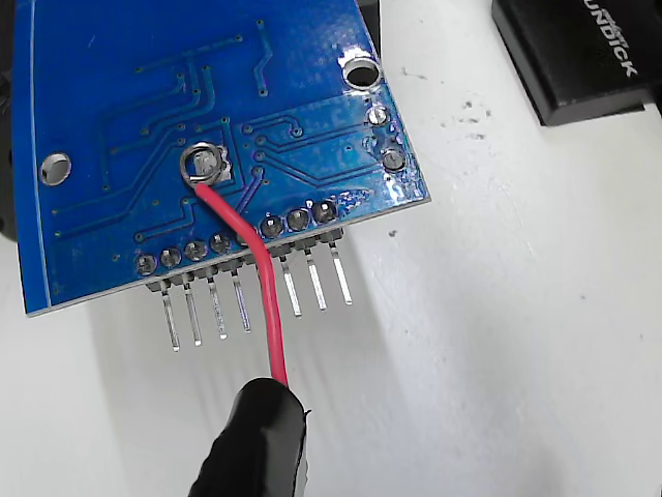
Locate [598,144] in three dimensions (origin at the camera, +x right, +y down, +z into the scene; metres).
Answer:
(0.084, -0.036, 0.226)

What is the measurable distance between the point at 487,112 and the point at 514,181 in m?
0.027

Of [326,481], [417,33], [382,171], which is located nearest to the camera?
[382,171]

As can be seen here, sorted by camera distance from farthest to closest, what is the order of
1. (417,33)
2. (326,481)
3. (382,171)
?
(417,33), (326,481), (382,171)

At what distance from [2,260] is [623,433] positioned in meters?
0.216

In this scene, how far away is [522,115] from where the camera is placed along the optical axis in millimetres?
231

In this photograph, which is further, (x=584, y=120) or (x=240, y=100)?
(x=584, y=120)

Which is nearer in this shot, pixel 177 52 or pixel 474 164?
pixel 177 52

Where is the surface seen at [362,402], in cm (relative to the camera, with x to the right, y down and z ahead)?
(0.3, 4.4, 20.2)

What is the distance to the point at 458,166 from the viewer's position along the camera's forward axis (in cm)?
22.5

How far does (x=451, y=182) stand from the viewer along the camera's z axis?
8.79 inches

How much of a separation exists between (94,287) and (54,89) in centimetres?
5.5

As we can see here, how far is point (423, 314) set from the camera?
21.0cm

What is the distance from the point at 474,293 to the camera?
21.0 centimetres

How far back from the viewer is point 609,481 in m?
0.188

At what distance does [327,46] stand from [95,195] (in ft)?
0.200

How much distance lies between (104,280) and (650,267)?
163 millimetres

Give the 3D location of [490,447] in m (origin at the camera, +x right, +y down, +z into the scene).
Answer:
(0.040, 0.056, 0.195)

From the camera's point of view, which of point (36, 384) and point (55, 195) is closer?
point (55, 195)

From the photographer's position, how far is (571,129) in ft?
0.749

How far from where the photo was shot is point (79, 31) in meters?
0.163

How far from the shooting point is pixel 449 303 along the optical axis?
0.210 m
